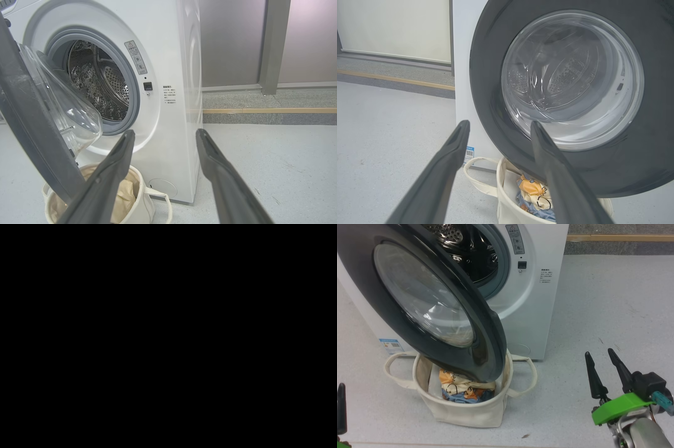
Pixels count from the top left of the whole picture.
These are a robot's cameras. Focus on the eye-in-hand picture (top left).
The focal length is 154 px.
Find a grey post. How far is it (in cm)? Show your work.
Pixel: (274, 47)
Opposite edges: (262, 45), (283, 48)
Span in pixels = sqrt((283 - 262)^2 + (48 - 45)^2) = 21 px
Real span: about 13.6 cm
Distance = focal length * real span / span in pixels = 154 * 13.6 / 21 = 99.7 cm
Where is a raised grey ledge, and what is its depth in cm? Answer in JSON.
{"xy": [294, 98], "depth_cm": 102.9}
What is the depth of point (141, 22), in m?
0.330
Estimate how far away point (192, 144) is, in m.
0.485
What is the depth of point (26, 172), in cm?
89.0
